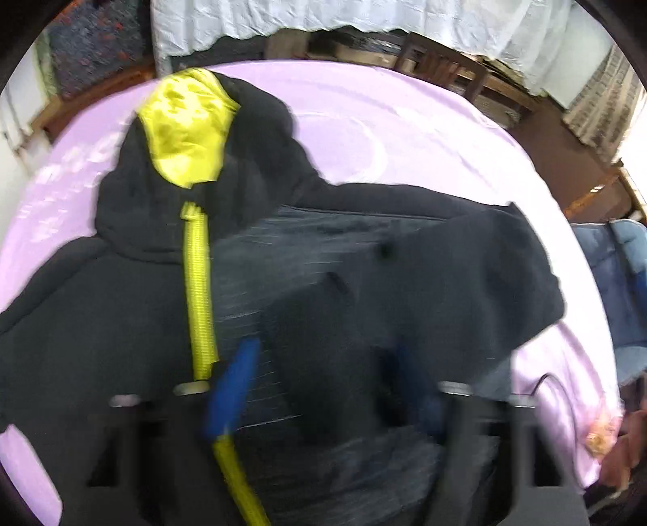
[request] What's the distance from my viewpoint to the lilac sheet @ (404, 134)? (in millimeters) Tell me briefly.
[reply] The camera sees the lilac sheet @ (404, 134) at a depth of 256 millimeters.
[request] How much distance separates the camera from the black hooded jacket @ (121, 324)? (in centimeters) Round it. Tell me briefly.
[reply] The range from the camera to the black hooded jacket @ (121, 324) is 10 centimeters.
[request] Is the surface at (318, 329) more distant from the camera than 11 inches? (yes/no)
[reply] No
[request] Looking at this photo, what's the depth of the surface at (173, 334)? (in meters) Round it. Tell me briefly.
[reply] From the lens, the surface at (173, 334) is about 0.11 meters away.
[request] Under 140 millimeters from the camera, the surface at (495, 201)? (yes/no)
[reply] No
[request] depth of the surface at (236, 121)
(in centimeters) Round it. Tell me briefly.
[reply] The surface at (236, 121) lies at roughly 18 centimeters from the camera.
